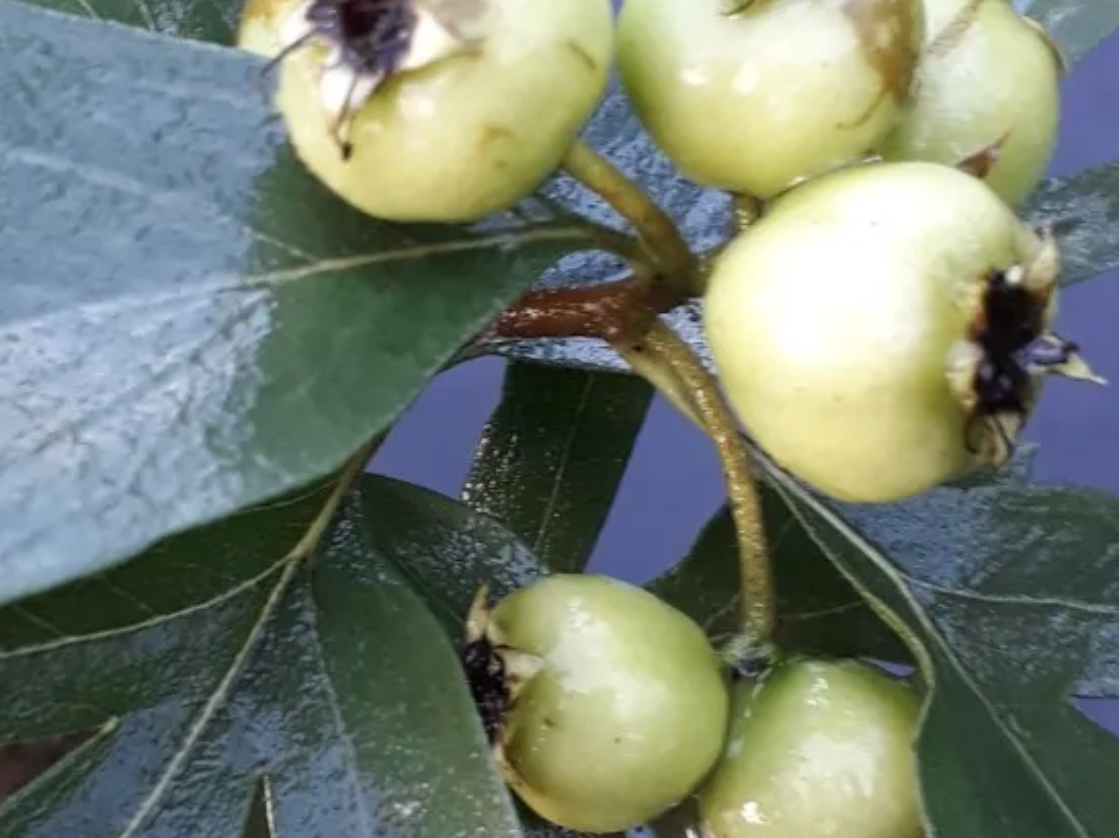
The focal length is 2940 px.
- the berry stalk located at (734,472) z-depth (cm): 13.5
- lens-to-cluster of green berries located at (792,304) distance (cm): 11.4
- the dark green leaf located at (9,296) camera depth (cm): 11.5
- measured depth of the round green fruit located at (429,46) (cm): 11.1
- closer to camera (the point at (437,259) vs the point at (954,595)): point at (437,259)
